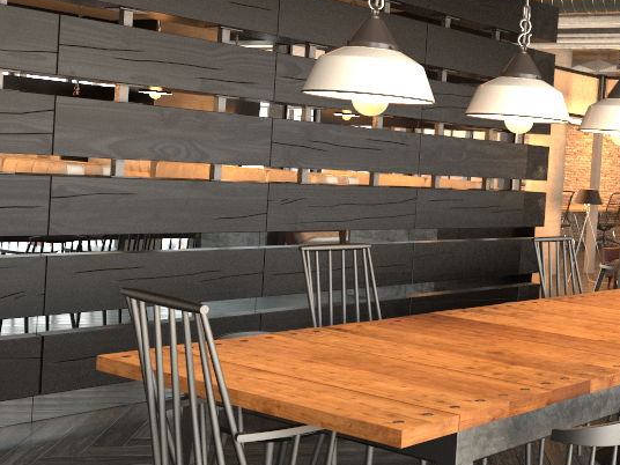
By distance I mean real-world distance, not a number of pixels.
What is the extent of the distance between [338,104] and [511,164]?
5.88 ft

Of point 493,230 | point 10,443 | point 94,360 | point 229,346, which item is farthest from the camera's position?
point 493,230

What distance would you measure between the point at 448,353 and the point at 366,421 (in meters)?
0.85

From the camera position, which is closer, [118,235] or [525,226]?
[118,235]

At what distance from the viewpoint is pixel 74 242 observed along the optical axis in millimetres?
5580

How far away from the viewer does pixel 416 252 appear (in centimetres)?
705

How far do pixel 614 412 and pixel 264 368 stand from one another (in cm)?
103

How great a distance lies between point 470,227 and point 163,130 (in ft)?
8.28

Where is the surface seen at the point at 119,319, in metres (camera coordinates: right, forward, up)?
(-0.91, 5.77, -0.45)

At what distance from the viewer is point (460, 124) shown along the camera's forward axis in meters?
7.24

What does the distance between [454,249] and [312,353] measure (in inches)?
169

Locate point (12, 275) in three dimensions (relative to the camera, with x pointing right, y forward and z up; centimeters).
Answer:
(-128, 535, -20)

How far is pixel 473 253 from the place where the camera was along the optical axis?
7438mm

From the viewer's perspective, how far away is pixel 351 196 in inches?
260

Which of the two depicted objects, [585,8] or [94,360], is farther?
[585,8]

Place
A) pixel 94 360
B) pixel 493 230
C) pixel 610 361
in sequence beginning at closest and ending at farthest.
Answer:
pixel 610 361 → pixel 94 360 → pixel 493 230

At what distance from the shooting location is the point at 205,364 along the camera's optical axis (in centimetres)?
251

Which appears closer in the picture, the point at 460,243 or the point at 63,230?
the point at 63,230

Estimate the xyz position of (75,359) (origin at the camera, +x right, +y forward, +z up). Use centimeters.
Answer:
(-107, 559, -62)

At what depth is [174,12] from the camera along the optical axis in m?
5.71

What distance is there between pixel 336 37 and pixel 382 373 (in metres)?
3.91

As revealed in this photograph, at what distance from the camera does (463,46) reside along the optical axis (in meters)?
7.15

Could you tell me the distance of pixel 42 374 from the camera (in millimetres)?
5492
